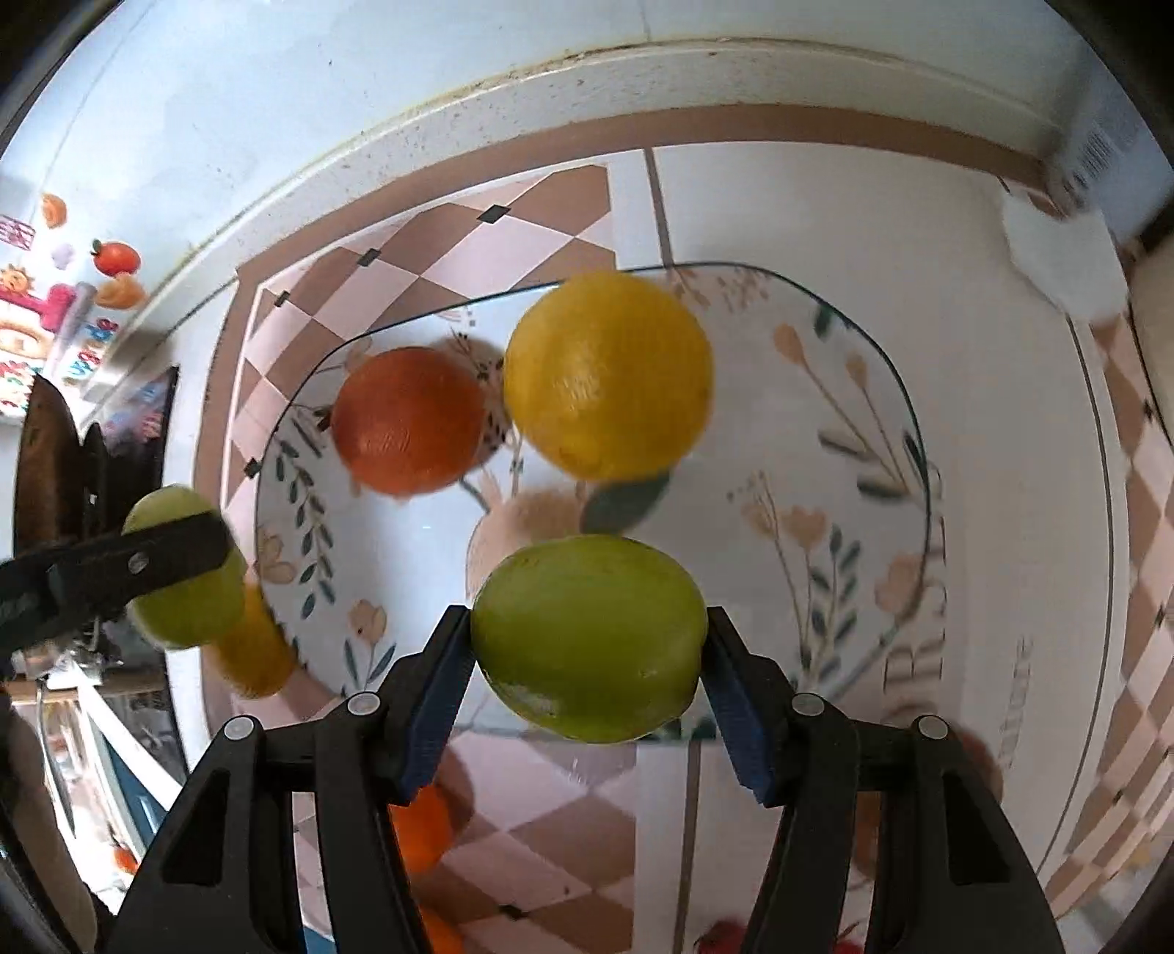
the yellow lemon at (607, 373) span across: 6 cm
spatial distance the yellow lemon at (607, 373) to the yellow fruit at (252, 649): 19 cm
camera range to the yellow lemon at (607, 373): 11 cm
